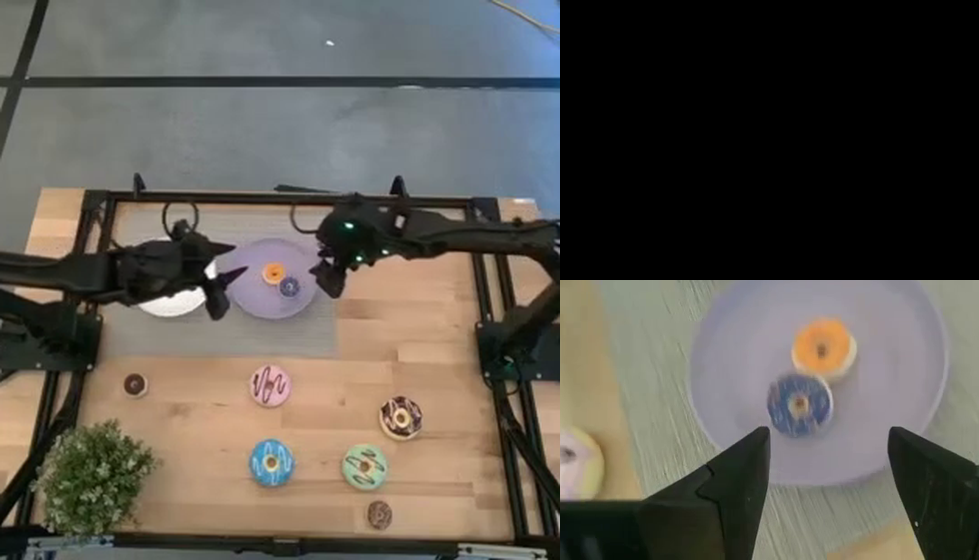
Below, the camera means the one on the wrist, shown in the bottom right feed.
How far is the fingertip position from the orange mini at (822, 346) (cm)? 12.9 centimetres
